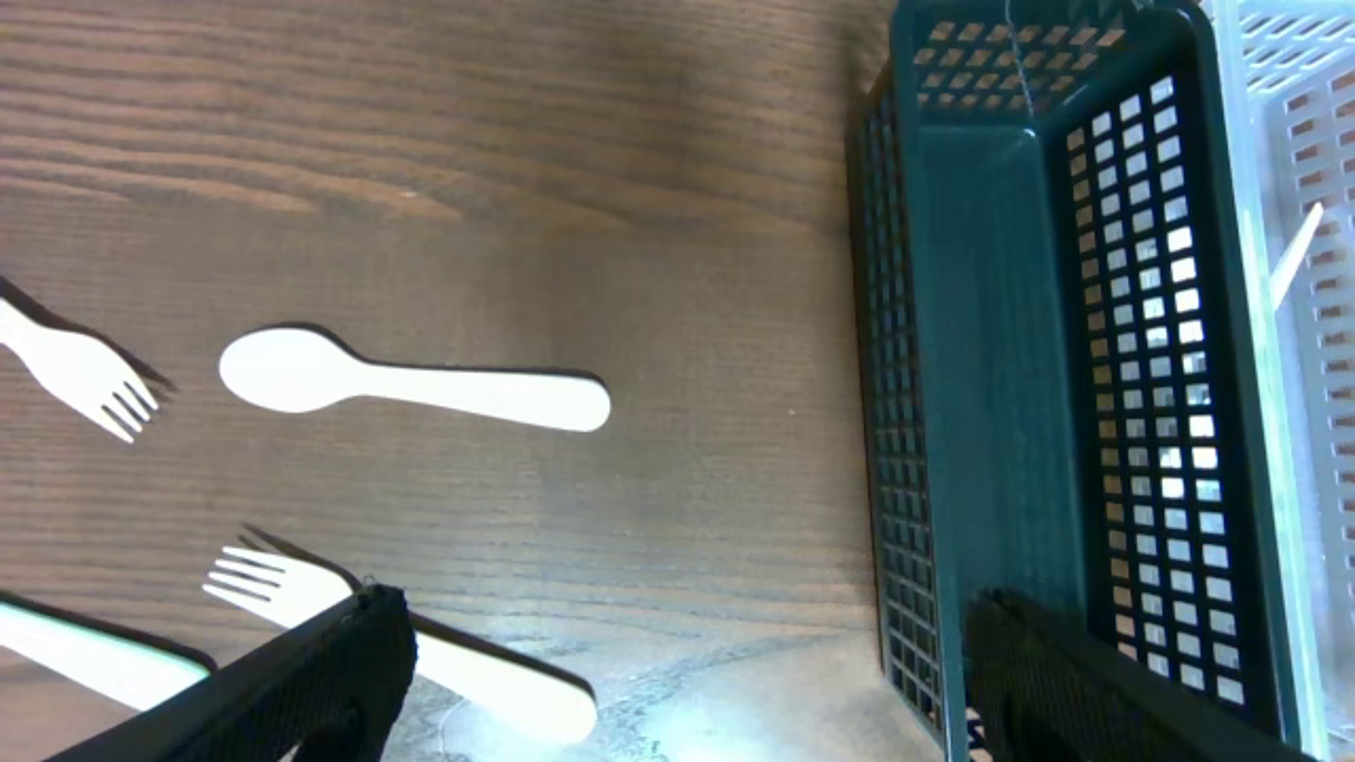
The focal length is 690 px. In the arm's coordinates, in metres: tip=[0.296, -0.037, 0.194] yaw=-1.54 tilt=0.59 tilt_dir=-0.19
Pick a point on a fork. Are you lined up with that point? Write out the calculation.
Fork: at (77, 367)
Where the gripper would land: (610, 515)
Error right in the picture ≈ -0.214 m
Error up in the picture ≈ 0.058 m
Picture right, in the arm's axes = (cos(yaw), sin(yaw)) = (cos(-1.54), sin(-1.54)) = (0.031, -1.000)
Picture up, in the arm's axes = (-sin(yaw), cos(yaw)) = (1.000, 0.031)
Move = error right · picture right + error up · picture up = -0.214 · (0.031, -1.000) + 0.058 · (1.000, 0.031) = (0.051, 0.216) m
Target = tip + move = (0.296, -0.037) + (0.051, 0.216) = (0.347, 0.179) m
Length of the move = √(0.051² + 0.216²) = 0.222 m
Lined up (within 0.02 m)? 0.222 ≥ 0.02, so no
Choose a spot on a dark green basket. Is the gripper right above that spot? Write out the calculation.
Dark green basket: at (1070, 487)
Where the gripper would land: (610, 515)
Error right in the picture ≈ 0.216 m
Error up in the picture ≈ 0.013 m
Picture right, in the arm's axes = (cos(yaw), sin(yaw)) = (cos(-1.54), sin(-1.54)) = (0.031, -1.000)
Picture up, in the arm's axes = (-sin(yaw), cos(yaw)) = (1.000, 0.031)
Move = error right · picture right + error up · picture up = 0.216 · (0.031, -1.000) + 0.013 · (1.000, 0.031) = (0.020, -0.216) m
Target = tip + move = (0.296, -0.037) + (0.020, -0.216) = (0.316, -0.253) m
Length of the move = √(0.020² + (-0.216)²) = 0.217 m
Lined up (within 0.02 m)? 0.217 ≥ 0.02, so no
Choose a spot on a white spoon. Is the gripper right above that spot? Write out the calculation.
White spoon: at (288, 371)
Where the gripper would land: (610, 515)
Error right in the picture ≈ -0.135 m
Error up in the picture ≈ 0.058 m
Picture right, in the arm's axes = (cos(yaw), sin(yaw)) = (cos(-1.54), sin(-1.54)) = (0.031, -1.000)
Picture up, in the arm's axes = (-sin(yaw), cos(yaw)) = (1.000, 0.031)
Move = error right · picture right + error up · picture up = -0.135 · (0.031, -1.000) + 0.058 · (1.000, 0.031) = (0.054, 0.137) m
Target = tip + move = (0.296, -0.037) + (0.054, 0.137) = (0.350, 0.100) m
Length of the move = √(0.054² + 0.137²) = 0.147 m
Lined up (within 0.02 m)? 0.147 ≥ 0.02, so no
